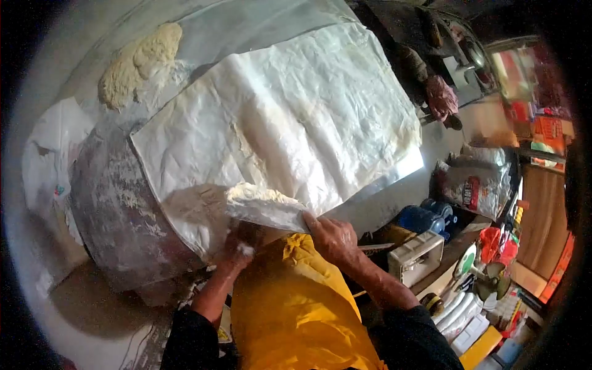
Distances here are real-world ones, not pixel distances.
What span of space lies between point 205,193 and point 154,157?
0.189 m

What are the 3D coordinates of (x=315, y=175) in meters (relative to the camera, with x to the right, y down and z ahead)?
(0.061, -0.031, 0.470)

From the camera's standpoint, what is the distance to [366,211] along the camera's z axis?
1.353m

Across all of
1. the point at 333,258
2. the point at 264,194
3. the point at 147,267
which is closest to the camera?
the point at 333,258

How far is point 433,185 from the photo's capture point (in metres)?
1.334

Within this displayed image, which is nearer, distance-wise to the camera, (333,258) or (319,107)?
(333,258)

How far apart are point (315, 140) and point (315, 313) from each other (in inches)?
15.78

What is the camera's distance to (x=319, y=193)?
47.4 cm

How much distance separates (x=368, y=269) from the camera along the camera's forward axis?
343 millimetres

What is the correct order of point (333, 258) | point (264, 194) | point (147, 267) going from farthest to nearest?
point (147, 267) → point (264, 194) → point (333, 258)

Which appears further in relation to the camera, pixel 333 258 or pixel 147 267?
pixel 147 267

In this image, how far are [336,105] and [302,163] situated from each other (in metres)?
0.187

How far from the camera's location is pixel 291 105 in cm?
44.2

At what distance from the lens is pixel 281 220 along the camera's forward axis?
376 mm

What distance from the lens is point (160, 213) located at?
1.470 feet

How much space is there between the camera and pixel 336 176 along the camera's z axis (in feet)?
1.578

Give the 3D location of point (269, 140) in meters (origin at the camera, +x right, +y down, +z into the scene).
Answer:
(-0.052, -0.110, 0.433)

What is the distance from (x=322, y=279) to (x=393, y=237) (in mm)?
941

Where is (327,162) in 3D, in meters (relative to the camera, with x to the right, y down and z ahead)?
(0.092, -0.065, 0.476)

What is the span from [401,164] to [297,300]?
473 mm

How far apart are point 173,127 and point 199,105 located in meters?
0.091

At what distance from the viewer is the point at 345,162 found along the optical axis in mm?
480
